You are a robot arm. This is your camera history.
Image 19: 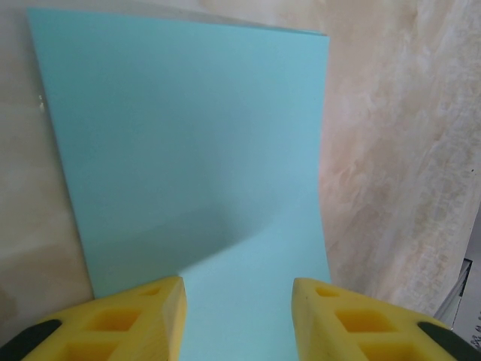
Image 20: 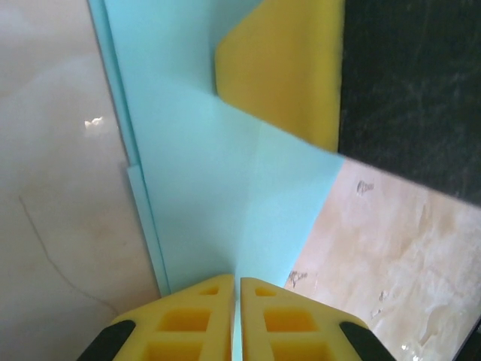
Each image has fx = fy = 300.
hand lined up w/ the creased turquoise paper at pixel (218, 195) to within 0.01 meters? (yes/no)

No

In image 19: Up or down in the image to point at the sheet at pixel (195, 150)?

Up

